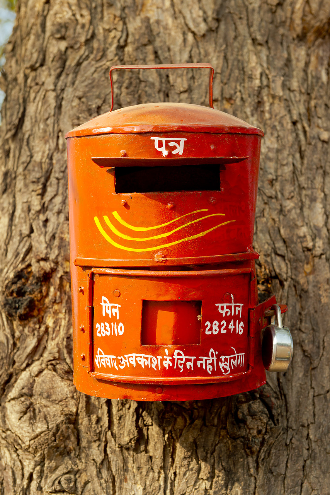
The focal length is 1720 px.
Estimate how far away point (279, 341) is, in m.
1.806
